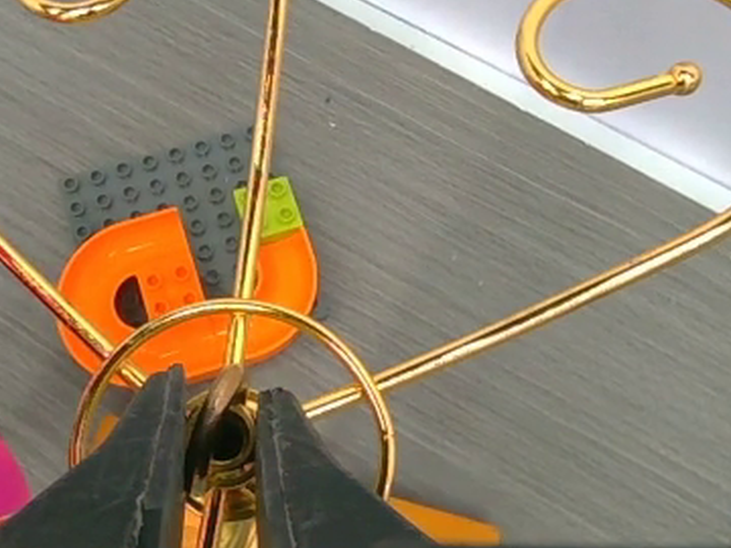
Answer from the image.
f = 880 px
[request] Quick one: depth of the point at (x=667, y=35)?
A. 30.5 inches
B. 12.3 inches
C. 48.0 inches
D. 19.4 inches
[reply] D.
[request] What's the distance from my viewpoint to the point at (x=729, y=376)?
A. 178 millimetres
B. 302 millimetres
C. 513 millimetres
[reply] C.
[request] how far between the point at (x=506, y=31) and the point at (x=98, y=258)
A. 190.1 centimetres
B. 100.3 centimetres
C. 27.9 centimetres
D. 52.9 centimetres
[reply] C.
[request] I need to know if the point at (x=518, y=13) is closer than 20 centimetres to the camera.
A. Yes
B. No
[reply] B.
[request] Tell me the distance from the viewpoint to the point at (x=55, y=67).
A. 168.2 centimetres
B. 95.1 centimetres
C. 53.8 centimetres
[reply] C.
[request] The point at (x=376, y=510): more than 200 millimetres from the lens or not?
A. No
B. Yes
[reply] A.
